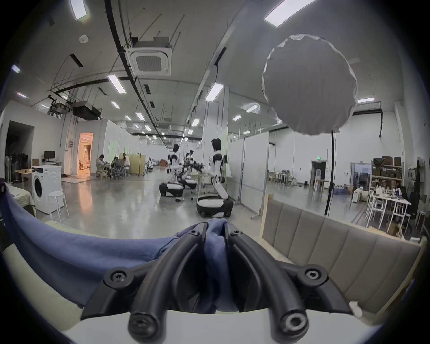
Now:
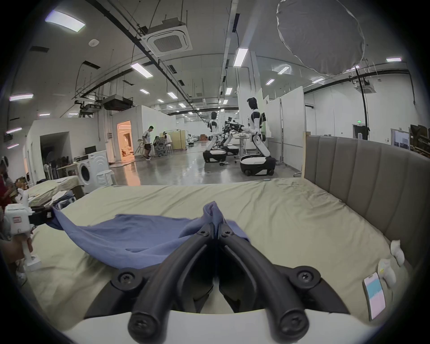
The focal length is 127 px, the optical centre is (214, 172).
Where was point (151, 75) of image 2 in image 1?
[124, 91]
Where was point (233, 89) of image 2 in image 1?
[200, 121]
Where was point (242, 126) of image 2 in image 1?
[203, 168]
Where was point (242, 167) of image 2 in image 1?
[198, 208]
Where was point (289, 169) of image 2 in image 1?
[246, 209]
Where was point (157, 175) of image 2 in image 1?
[111, 202]
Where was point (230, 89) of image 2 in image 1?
[197, 121]
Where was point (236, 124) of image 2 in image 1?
[197, 163]
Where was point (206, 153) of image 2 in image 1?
[163, 186]
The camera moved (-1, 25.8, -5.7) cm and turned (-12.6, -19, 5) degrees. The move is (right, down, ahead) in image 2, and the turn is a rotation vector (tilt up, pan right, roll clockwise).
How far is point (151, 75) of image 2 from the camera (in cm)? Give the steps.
Match in image 1: (124, 91)
Lens distortion: too large to triangulate
Estimated depth ≈ 353.1 cm
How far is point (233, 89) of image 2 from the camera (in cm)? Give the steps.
Match in image 1: (200, 121)
Lens distortion: too large to triangulate
Estimated depth ≈ 635.0 cm
